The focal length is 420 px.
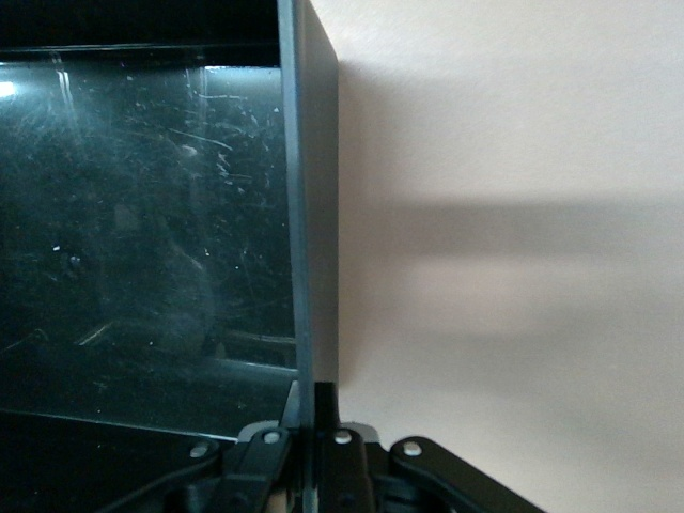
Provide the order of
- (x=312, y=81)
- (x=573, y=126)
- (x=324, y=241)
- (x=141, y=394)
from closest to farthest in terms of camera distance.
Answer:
(x=312, y=81) → (x=324, y=241) → (x=573, y=126) → (x=141, y=394)

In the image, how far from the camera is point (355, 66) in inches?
8.08

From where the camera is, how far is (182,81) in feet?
0.658

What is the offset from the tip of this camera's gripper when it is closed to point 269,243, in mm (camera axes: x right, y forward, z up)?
(-29, 57, 68)

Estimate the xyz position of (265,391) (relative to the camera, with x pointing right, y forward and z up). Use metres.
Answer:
(-0.047, 0.246, -0.080)

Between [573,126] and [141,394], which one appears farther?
[141,394]

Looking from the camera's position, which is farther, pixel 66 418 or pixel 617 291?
pixel 66 418

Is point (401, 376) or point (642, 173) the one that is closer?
point (642, 173)

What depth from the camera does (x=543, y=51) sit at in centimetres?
19.1

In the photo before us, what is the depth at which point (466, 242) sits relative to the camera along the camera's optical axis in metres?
0.220

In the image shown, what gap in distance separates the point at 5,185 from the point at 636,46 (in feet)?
1.083

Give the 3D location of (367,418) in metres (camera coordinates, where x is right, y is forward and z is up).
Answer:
(0.014, 0.258, -0.100)

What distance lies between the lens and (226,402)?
0.825 feet

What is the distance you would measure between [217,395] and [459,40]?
236mm

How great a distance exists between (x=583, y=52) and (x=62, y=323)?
321 millimetres

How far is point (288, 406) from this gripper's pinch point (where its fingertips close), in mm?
28

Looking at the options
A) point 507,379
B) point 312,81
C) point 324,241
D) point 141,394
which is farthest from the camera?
point 141,394

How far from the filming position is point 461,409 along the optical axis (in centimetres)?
24.7

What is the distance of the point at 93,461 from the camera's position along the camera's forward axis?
23.0 centimetres

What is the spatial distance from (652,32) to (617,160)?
0.183ft

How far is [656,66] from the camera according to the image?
186 mm

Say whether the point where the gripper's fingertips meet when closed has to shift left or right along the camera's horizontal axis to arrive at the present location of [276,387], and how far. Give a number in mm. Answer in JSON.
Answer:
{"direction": "left", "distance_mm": 30}

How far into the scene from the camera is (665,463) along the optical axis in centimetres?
23.6

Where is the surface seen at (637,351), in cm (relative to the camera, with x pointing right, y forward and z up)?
(15.8, 22.1, -5.0)

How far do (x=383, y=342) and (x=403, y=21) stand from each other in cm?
16.9

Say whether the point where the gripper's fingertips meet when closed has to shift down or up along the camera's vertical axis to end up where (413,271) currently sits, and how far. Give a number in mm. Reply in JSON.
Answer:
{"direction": "up", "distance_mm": 52}

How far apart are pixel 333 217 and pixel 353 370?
11.2 centimetres
